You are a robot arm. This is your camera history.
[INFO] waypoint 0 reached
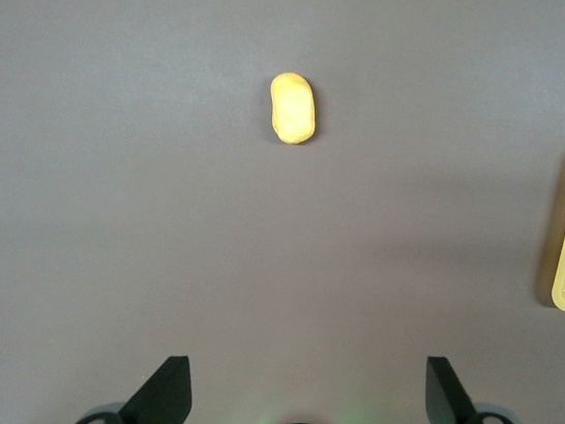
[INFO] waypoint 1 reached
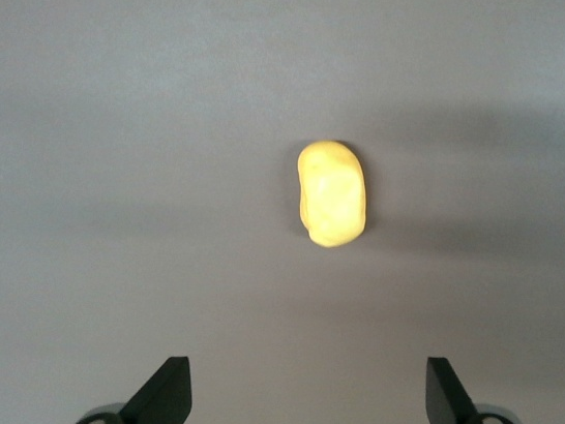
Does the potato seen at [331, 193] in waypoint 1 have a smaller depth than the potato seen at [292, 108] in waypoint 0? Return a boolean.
True
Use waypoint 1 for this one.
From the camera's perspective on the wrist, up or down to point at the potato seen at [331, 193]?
up
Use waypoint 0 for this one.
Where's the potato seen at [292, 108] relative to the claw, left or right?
left
